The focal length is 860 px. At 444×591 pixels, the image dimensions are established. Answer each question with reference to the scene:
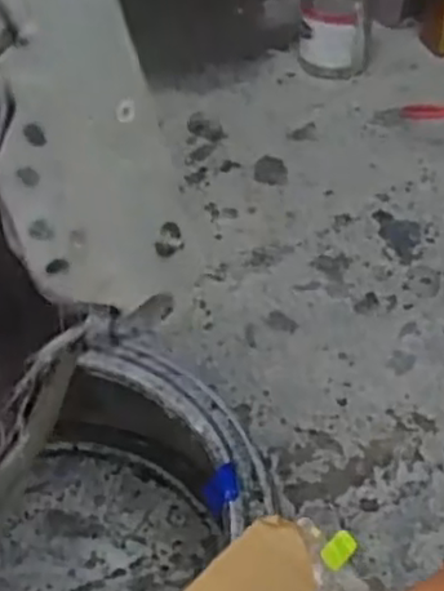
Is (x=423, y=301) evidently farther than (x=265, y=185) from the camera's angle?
No

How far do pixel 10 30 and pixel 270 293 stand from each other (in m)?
1.16

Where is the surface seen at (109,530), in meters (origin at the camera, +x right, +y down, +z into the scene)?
(-0.165, 0.345, 1.235)

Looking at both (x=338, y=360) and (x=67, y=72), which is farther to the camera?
(x=338, y=360)

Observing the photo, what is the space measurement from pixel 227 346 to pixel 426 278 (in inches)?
15.52

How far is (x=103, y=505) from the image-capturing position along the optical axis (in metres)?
1.27

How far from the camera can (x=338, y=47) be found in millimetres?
1983

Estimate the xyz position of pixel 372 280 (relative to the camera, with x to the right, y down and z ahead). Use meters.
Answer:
(0.273, -0.025, 1.562)

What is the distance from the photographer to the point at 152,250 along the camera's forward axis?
0.47m

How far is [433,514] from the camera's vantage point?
1.25m

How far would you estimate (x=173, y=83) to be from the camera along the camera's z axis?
1.92 meters

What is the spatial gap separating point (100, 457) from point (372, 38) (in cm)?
121.0

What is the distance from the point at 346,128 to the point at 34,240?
5.012 feet

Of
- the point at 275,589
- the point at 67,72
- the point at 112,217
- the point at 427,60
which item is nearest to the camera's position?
the point at 67,72

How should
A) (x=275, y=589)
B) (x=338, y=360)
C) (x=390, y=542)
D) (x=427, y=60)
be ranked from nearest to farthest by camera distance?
(x=275, y=589), (x=390, y=542), (x=338, y=360), (x=427, y=60)

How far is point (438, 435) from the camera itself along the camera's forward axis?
1.34m

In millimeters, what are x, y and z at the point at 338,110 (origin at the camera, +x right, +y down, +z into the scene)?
(259, -407, 1929)

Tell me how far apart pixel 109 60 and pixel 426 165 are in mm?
1442

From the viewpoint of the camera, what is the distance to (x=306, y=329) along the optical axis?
148.1 cm

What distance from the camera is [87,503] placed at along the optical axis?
4.168 feet

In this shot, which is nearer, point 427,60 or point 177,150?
point 177,150

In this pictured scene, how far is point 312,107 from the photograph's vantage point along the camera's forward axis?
193.7cm

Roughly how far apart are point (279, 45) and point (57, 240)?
1.77 m
